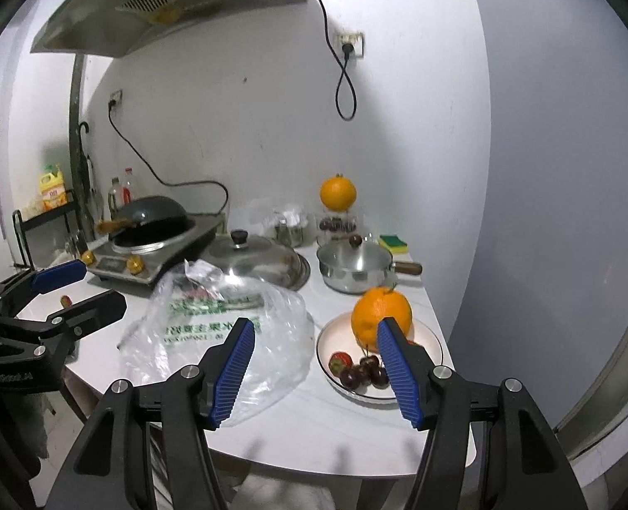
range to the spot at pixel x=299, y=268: 23.7in.
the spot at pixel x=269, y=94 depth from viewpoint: 26.8in.
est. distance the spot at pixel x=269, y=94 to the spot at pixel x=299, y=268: 21.5in.
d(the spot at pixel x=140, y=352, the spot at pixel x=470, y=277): 29.0in.
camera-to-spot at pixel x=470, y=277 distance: 22.9in.
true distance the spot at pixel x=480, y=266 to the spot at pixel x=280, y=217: 21.2in.
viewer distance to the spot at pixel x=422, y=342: 14.1in.
